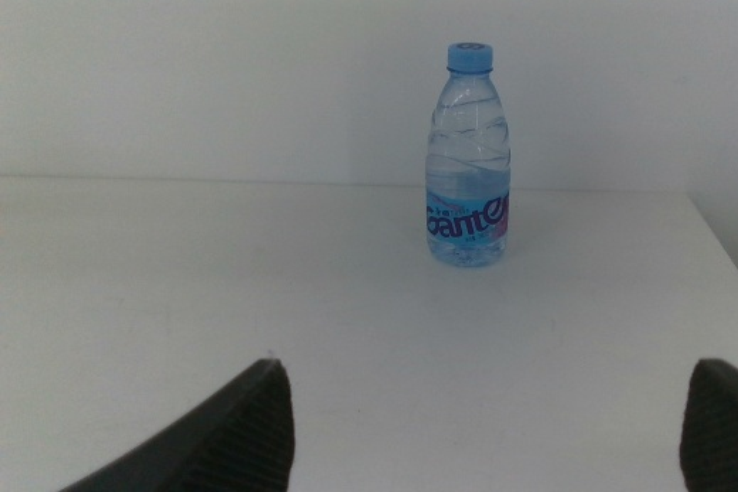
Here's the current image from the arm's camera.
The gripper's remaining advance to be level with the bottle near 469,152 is 37 centimetres.
